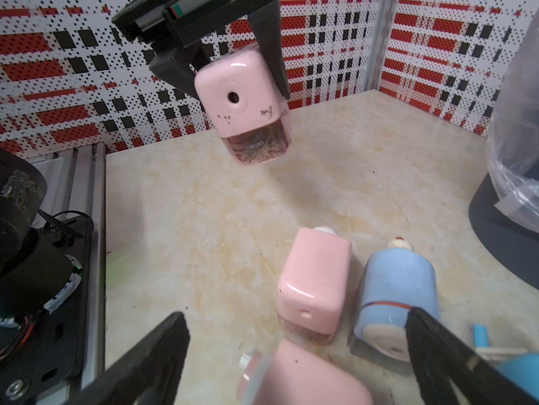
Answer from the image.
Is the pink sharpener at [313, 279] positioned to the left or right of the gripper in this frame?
My answer: right.
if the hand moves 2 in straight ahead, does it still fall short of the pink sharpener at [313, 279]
Yes
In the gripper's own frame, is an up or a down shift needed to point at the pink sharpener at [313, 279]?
The gripper should go down.
